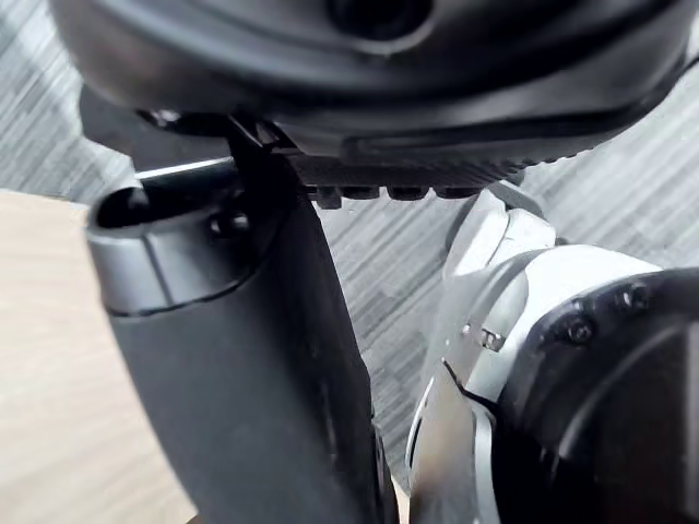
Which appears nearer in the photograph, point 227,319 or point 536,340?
point 227,319

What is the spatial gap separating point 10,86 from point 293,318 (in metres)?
1.56

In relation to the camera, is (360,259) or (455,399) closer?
(455,399)

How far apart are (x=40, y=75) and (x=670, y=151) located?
1563 mm

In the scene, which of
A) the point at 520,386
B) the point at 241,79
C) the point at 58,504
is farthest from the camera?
the point at 58,504

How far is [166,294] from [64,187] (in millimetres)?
1187

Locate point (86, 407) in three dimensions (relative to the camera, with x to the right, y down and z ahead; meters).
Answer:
(-0.234, 0.121, 0.282)

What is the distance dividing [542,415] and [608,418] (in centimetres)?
2.0

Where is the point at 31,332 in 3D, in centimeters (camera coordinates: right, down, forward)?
(-28.9, 5.7, 28.7)

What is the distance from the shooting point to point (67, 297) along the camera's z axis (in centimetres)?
34.0

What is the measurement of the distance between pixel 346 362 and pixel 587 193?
641 millimetres

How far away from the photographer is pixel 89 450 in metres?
0.26

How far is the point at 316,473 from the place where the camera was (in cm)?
6.2

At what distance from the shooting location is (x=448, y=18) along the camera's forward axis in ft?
0.13

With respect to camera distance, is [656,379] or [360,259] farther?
[360,259]

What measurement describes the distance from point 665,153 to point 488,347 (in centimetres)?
62.6

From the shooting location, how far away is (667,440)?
71mm

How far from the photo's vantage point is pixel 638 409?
0.260 ft

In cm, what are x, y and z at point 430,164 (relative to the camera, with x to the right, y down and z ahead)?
(1.5, -2.1, 6.8)

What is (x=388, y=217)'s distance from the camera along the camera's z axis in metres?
0.66

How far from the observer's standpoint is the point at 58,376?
0.28m

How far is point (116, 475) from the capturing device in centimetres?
26.3

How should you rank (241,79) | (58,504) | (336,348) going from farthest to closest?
(58,504) > (336,348) > (241,79)
